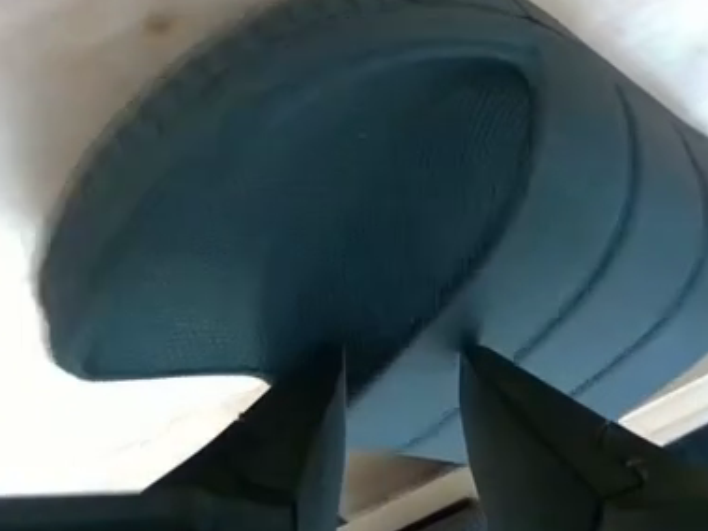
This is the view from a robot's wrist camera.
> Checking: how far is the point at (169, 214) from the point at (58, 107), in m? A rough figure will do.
0.03 meters
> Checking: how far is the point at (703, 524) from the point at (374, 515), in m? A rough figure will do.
0.23 meters
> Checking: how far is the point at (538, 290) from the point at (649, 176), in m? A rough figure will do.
0.03 meters
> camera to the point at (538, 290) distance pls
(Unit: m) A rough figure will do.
0.12 meters
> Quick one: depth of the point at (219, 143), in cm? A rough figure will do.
9 centimeters
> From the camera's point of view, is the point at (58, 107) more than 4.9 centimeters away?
Yes
